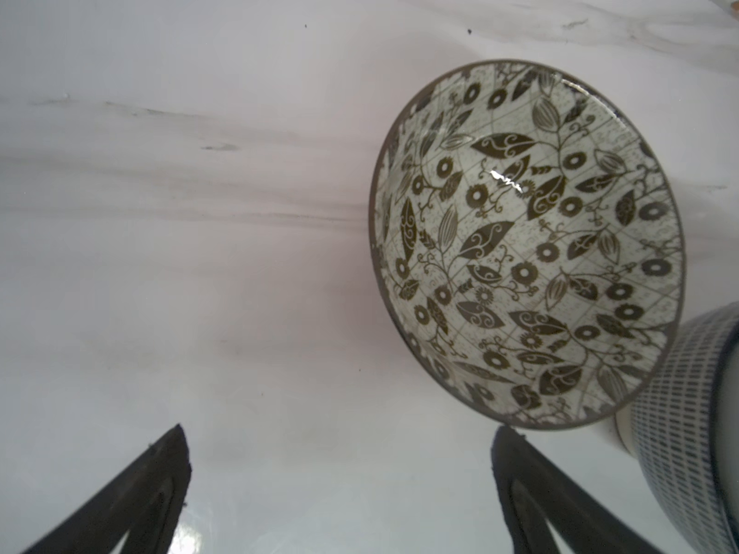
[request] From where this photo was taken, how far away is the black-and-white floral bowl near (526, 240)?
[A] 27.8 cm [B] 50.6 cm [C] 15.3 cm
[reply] C
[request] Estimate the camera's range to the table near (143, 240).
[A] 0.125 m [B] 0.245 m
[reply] A
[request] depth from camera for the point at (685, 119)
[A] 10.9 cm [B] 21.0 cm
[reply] B
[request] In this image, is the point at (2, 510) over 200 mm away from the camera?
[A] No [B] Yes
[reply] A
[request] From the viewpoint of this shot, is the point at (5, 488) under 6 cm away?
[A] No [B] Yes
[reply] A
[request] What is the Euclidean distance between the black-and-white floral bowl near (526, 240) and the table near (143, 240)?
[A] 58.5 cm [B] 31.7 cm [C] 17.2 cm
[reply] C
